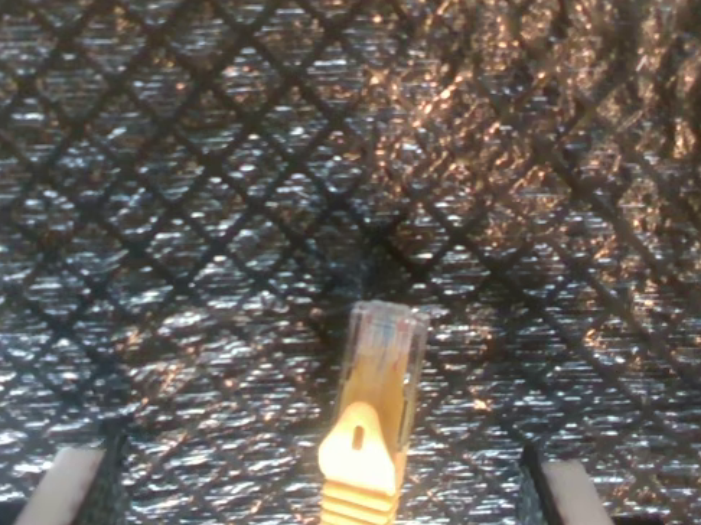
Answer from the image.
Taking depth into account, pixel (x=240, y=58) and pixel (x=90, y=218) are 0.034 m apart.
Looking through the camera, pixel (x=78, y=169) is about 0.133 m away.
As the crow flies, pixel (x=573, y=120) to pixel (x=179, y=87) is 0.059 m.
The camera sees pixel (x=90, y=218) at a depth of 0.135 m.
The distance from the camera to pixel (x=394, y=68) comes out to 0.131 m.
The estimated depth of pixel (x=573, y=120) from the camera is 0.135 m.
The Euclidean distance from pixel (x=82, y=69) to pixel (x=78, y=169) measures 0.015 m.
